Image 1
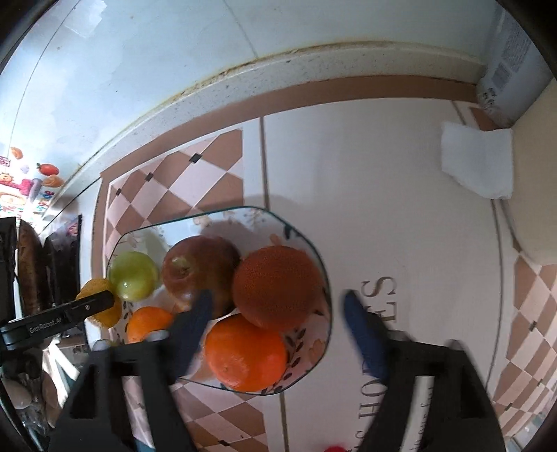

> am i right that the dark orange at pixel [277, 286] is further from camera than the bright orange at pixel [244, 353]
No
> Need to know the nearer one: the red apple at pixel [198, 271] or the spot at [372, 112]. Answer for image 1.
The red apple at pixel [198, 271]
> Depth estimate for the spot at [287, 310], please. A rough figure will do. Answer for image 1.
99 mm
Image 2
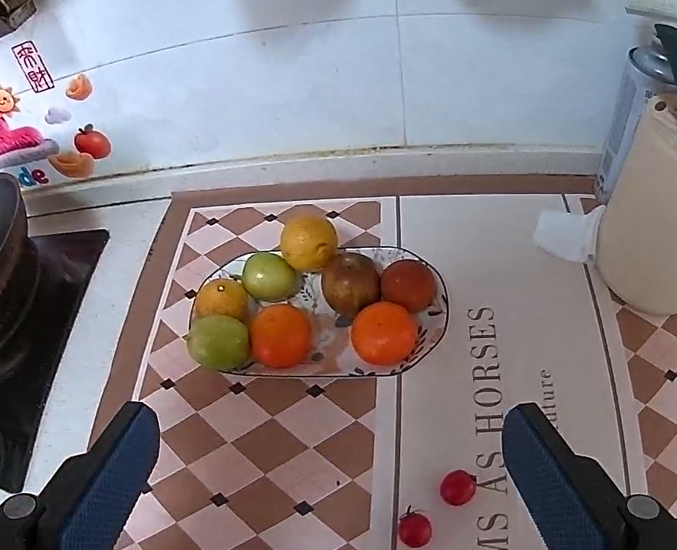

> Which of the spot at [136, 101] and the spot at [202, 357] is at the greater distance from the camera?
The spot at [136, 101]
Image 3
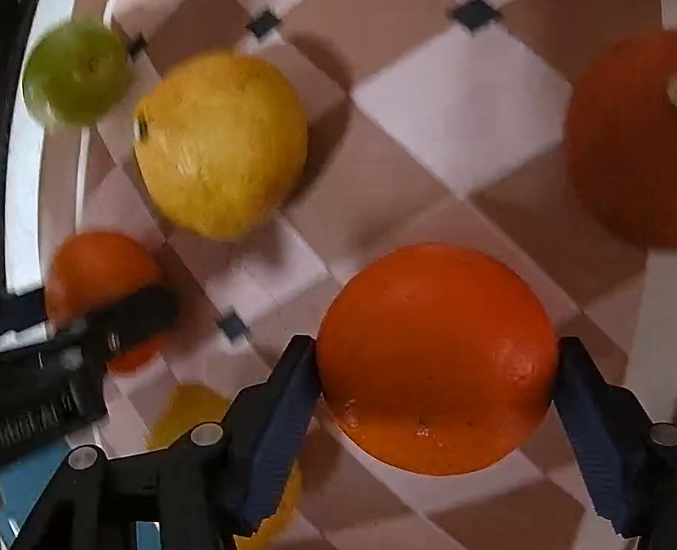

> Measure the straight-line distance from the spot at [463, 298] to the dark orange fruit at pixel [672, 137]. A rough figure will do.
53 mm
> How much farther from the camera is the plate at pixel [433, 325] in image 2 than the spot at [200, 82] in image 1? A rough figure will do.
287 mm
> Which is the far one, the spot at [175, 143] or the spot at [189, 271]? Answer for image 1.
The spot at [175, 143]
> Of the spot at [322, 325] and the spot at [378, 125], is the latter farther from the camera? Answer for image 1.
Yes
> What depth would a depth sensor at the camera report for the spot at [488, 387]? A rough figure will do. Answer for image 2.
448 mm
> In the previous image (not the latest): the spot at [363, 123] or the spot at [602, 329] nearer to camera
The spot at [602, 329]
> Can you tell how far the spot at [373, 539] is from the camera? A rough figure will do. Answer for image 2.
374 mm
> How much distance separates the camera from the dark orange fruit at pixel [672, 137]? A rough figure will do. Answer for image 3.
63 mm
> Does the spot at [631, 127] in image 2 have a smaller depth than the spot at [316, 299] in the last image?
No
